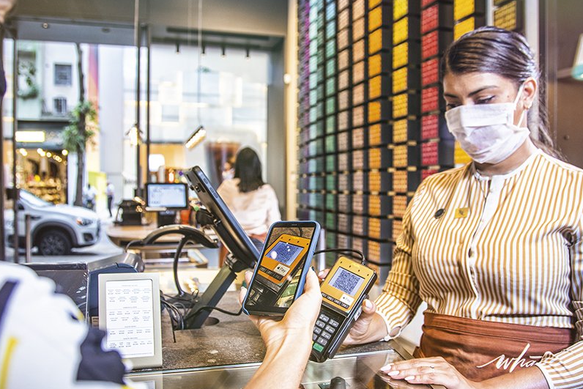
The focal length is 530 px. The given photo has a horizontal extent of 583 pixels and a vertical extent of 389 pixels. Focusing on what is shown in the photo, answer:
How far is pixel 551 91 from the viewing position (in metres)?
2.81

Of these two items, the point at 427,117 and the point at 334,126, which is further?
the point at 334,126

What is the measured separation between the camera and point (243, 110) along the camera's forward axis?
9.00 m

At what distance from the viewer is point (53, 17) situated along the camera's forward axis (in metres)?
7.32

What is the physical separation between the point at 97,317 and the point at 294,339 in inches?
27.1

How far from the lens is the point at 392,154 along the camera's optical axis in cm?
492

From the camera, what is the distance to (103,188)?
8097 millimetres

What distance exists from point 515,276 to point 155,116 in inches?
313

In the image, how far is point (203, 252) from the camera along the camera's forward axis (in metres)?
6.42

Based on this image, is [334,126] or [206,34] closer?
[334,126]

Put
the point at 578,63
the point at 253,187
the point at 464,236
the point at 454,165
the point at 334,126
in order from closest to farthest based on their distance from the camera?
the point at 464,236, the point at 578,63, the point at 454,165, the point at 253,187, the point at 334,126

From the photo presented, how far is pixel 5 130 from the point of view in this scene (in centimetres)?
736

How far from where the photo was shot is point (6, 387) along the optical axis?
0.41m

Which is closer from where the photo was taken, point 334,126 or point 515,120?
point 515,120

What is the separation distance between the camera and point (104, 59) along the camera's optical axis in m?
8.08

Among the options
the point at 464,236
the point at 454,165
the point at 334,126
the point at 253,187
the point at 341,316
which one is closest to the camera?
the point at 341,316

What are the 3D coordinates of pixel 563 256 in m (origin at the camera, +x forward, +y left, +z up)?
(1.25, -0.64, -0.15)

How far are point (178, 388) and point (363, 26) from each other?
491 centimetres

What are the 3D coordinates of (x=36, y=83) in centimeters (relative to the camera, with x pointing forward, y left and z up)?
(769, 366, 158)

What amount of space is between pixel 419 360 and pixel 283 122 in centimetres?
749

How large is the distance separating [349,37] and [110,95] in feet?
13.6

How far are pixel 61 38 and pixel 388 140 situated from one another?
5.37 meters

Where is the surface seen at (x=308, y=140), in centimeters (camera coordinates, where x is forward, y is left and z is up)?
(723, -23, 73)
